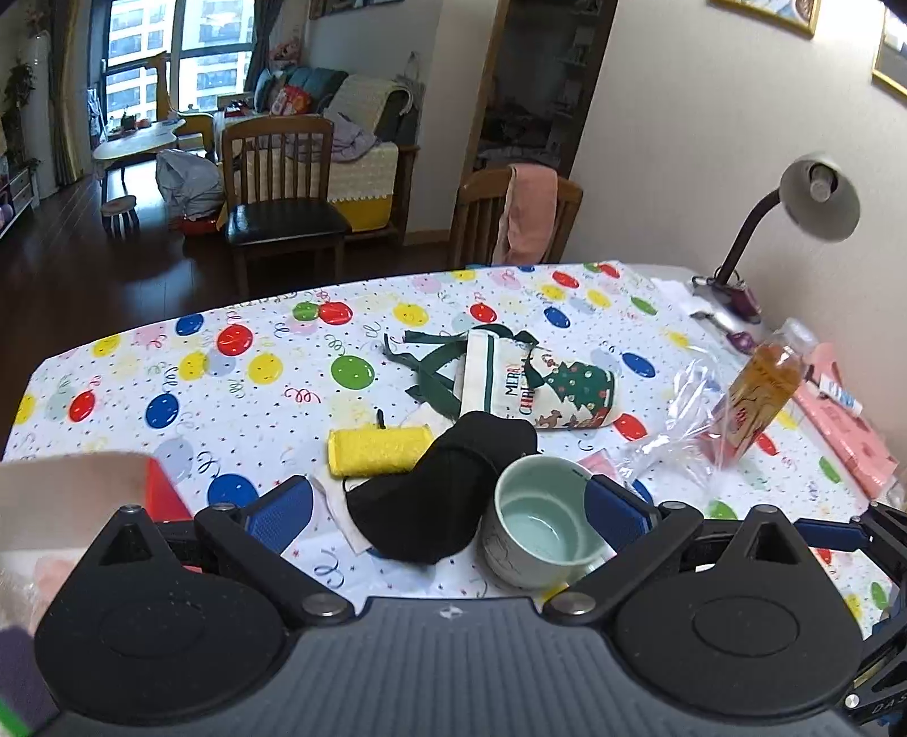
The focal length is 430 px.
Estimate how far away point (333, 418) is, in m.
0.38
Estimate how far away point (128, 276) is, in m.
1.66
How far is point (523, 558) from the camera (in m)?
0.24
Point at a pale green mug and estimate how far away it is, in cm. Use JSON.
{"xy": [538, 522], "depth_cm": 31.8}
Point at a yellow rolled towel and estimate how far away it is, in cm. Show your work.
Position in the image: (377, 451)
Opposite edges: (379, 428), (381, 474)
Span in the image = √((381 − 379)² + (474 − 428)²) = 46 px
Actual span ≈ 3.8 cm
Distance = focal length × actual span ÷ span in the image = 430 × 3.8 ÷ 46 = 35.5 cm
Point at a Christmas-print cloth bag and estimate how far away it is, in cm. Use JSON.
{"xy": [532, 388], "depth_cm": 39.0}
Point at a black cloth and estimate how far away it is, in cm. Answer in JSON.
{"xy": [436, 494], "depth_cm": 25.9}
